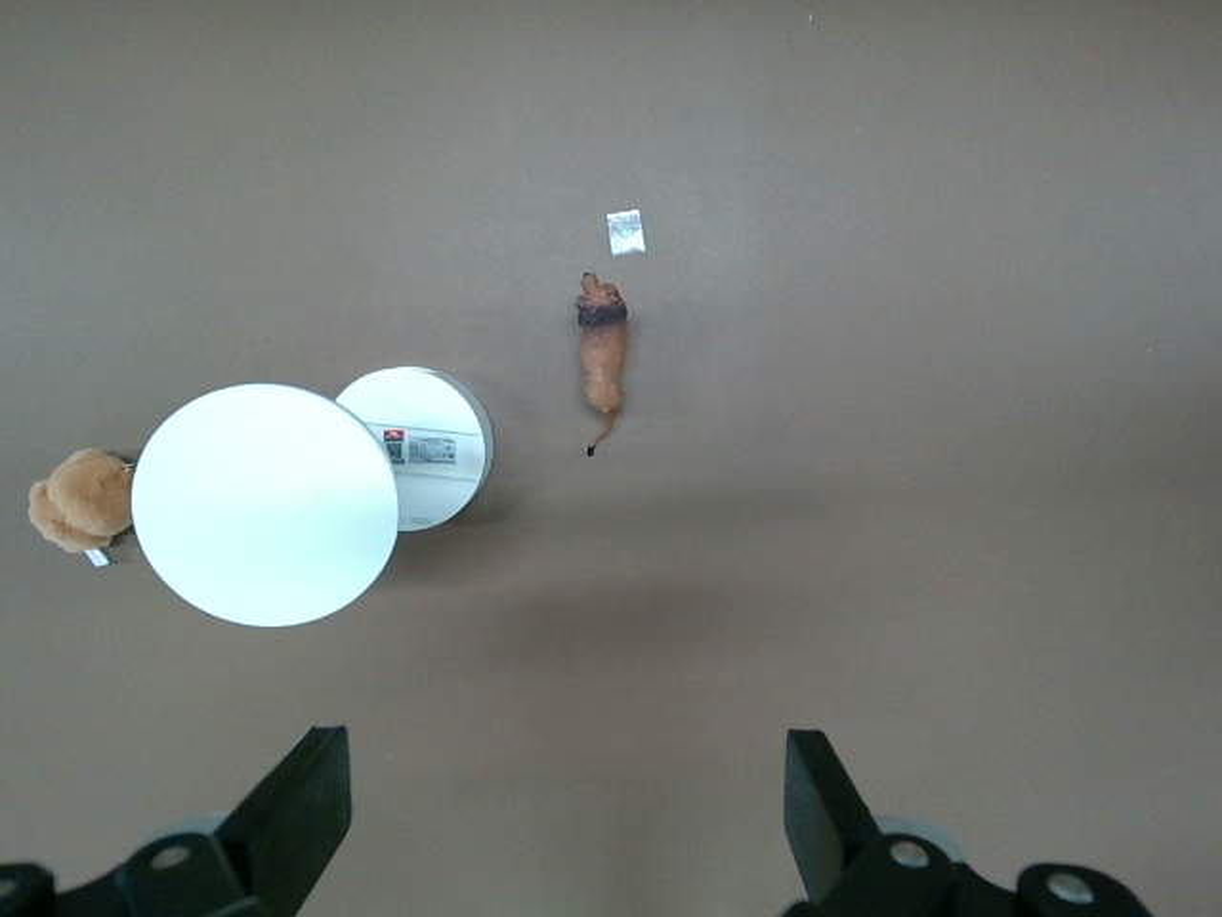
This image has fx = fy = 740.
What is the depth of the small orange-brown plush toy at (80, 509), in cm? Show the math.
Actual size: about 7.4 cm
Endpoints: (80, 451), (80, 551)
Apparent size = 551 - 451 = 100 px
Depth = focal length * actual size / apparent size = 740 * 7.4 / 100 = 54.8 cm
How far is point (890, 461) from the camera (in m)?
0.565
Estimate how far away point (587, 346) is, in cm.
49.8
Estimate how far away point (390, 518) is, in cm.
35.3
